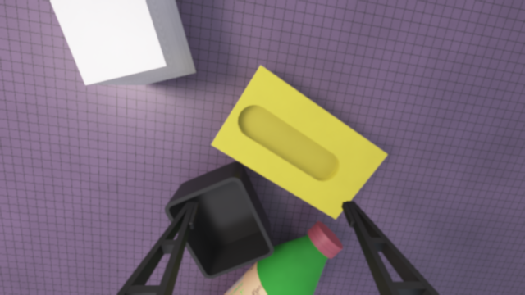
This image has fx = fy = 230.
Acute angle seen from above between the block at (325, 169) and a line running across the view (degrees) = 33 degrees
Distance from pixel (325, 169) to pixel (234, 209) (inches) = 3.8 inches
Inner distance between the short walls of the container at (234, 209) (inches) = 2.9 inches
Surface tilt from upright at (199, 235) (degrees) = 0 degrees
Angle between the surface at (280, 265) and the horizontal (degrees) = 61 degrees
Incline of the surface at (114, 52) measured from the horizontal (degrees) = 0 degrees
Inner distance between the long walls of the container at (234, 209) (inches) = 2.3 inches
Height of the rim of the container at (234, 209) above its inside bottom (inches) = 1.4 inches
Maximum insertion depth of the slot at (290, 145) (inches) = 0.3 inches
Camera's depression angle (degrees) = 75 degrees
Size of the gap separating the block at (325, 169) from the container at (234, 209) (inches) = 0.5 inches
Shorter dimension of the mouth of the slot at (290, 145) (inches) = 1.0 inches
